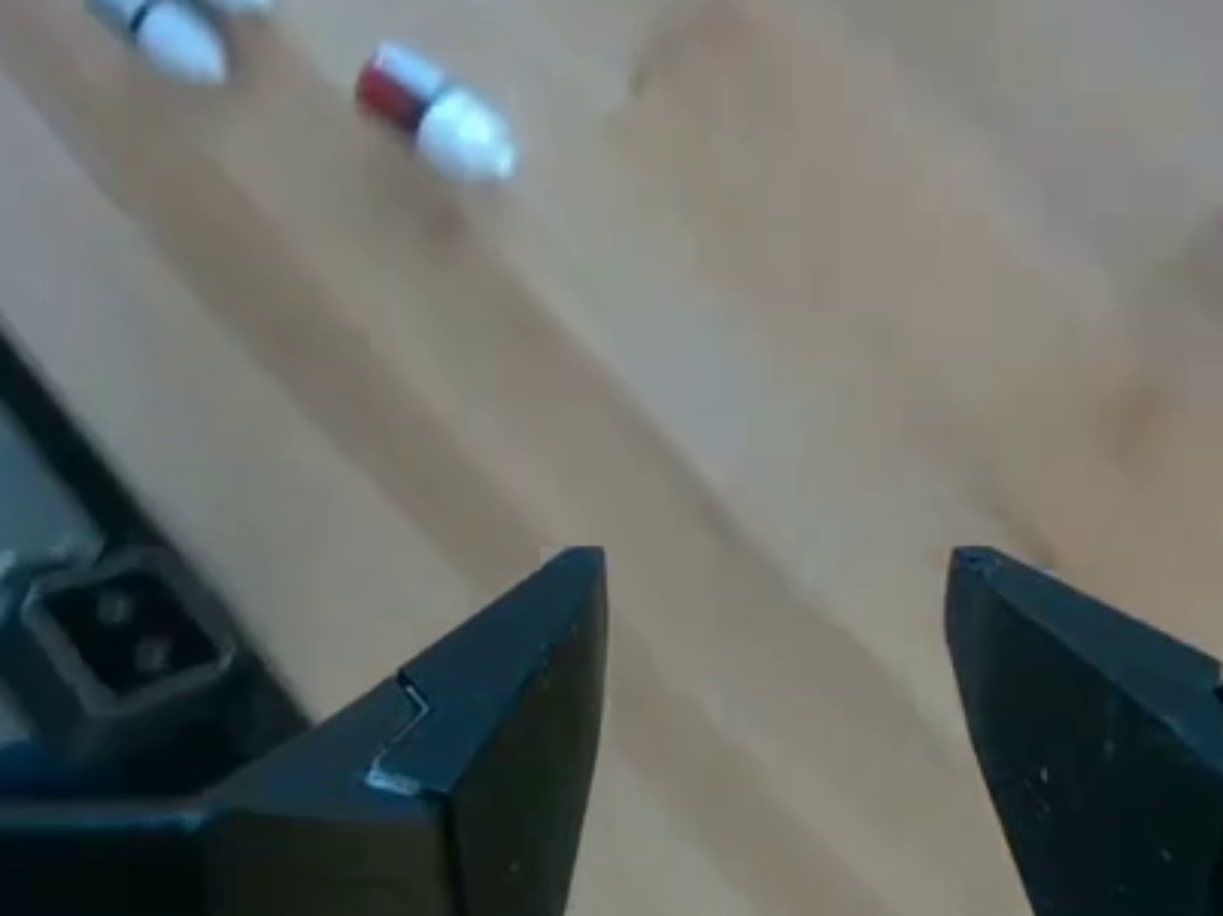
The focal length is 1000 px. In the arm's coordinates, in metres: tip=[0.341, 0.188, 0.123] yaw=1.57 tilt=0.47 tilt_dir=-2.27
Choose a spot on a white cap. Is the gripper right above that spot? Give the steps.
White cap: pixel (462, 138)
Going straight down, the gripper lands at: (960, 480)
Gap right in the image ~ -0.120 m
Gap up in the image ~ 0.084 m
Image right, in the arm's axes = (cos(yaw), sin(yaw)) = (cos(1.57), sin(1.57)) = (0.001, 1.000)
Image up, in the arm's axes = (-sin(yaw), cos(yaw)) = (-1.000, 0.001)
Move = gap right * image right + gap up * image up = -0.120 * (0.001, 1.000) + 0.084 * (-1.000, 0.001) = (-0.084, -0.120) m
Target = tip + move = (0.341, 0.188) + (-0.084, -0.120) = (0.257, 0.068) m
Length of the move = sqrt((-0.084)**2 + (-0.120)**2) = 0.146 m
Lined up (within 0.02 m)? 0.146 >= 0.02, so no
